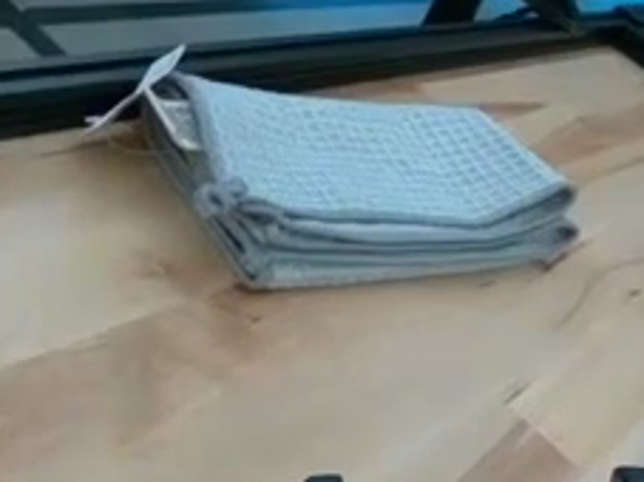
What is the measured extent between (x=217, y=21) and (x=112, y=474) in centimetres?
244.8

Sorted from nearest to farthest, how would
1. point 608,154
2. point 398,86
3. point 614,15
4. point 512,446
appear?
point 512,446
point 398,86
point 608,154
point 614,15

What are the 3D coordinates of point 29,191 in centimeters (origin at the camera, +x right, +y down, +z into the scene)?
(-10.0, -1.6, 33.0)

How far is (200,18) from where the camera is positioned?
257.1cm

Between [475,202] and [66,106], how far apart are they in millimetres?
172

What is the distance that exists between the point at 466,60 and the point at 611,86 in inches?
5.75

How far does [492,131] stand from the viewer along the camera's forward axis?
1.458 ft

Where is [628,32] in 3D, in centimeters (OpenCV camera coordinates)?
(24.9, -16.8, 75.2)

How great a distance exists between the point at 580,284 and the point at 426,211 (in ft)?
0.305

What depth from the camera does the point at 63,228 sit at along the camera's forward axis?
1.050 ft

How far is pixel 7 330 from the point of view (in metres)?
0.274

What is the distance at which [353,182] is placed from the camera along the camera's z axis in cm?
37.9

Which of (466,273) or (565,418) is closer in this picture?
(565,418)

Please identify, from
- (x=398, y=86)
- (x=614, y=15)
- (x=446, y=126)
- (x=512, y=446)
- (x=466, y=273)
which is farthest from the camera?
(x=614, y=15)

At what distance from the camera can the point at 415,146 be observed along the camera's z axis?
424 mm

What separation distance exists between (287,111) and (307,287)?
0.299 ft

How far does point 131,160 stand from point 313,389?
0.409ft

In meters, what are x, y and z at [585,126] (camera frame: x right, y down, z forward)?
(0.169, -0.073, 0.589)

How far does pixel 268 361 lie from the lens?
0.306 m

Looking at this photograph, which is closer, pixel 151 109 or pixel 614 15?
pixel 151 109

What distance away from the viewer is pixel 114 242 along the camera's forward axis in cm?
32.5

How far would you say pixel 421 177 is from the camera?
1.343 ft

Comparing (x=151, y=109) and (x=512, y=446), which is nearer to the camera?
(x=512, y=446)
